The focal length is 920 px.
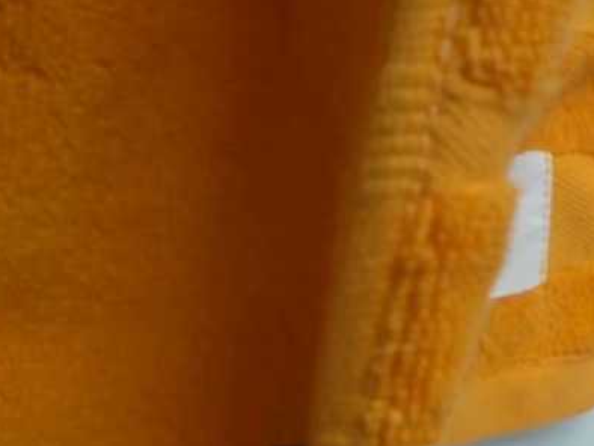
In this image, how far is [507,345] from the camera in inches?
7.29

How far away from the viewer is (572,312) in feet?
0.631

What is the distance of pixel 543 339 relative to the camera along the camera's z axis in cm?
18.9

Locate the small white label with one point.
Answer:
[525, 226]

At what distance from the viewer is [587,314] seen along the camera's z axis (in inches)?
7.66

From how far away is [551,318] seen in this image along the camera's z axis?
0.190m

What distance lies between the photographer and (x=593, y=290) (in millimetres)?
195
